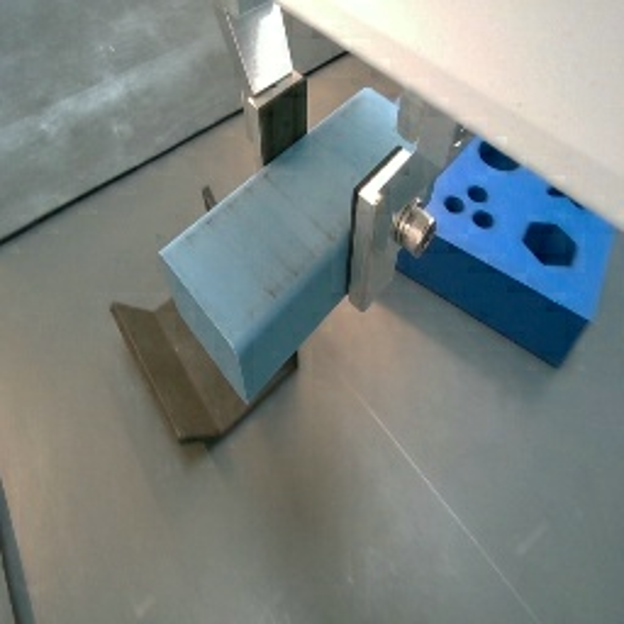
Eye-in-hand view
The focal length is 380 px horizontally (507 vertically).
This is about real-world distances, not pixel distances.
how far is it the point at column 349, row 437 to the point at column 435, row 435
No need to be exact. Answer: About 66 millimeters
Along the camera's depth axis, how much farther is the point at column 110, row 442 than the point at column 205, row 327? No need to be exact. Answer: About 186 millimeters
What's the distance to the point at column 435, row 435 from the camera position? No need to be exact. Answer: About 292 millimeters
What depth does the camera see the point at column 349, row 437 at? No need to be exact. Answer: About 294 millimeters
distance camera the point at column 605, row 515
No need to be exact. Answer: About 261 millimeters
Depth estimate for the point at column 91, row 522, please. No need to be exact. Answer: About 268 millimeters
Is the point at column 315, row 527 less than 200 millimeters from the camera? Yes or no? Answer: No
